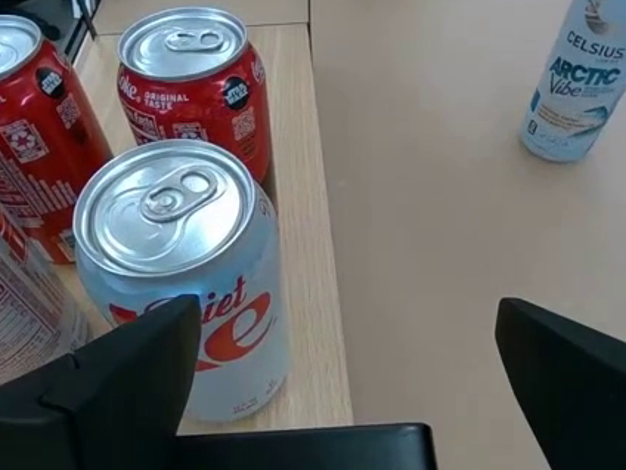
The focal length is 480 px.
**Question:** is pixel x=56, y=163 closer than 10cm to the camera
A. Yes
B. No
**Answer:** B

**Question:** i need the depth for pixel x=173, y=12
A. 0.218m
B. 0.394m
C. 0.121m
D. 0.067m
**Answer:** A

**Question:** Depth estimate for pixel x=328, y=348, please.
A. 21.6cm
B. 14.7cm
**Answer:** A

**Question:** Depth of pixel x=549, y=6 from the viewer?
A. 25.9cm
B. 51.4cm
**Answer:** B

